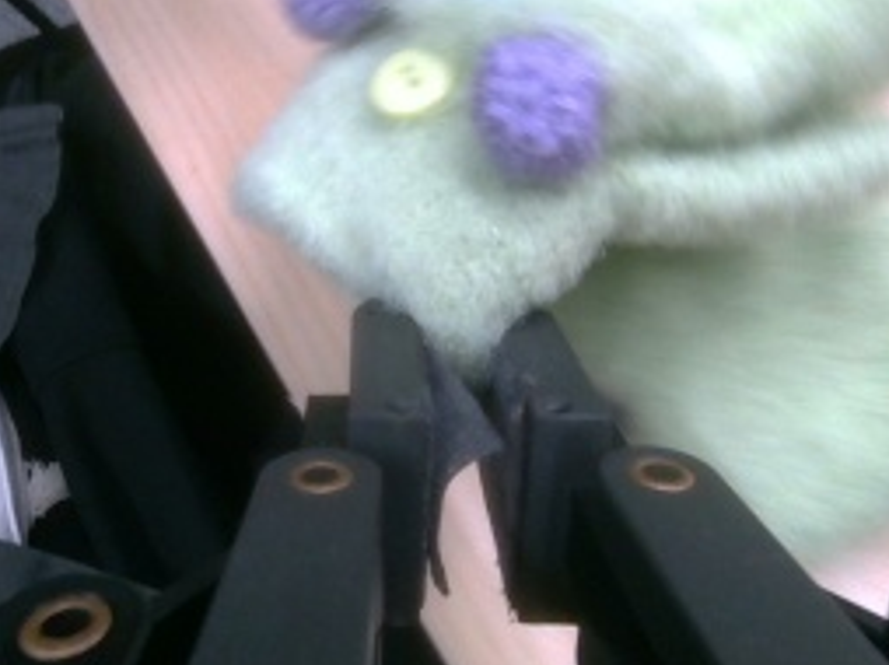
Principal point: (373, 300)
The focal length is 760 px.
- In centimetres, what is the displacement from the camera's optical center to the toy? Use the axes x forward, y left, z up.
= (8.1, -2.2, 1.8)
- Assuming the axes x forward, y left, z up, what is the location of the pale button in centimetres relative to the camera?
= (9.1, -0.5, 2.7)
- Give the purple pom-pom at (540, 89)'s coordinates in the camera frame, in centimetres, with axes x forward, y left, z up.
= (8.1, -1.8, 2.2)
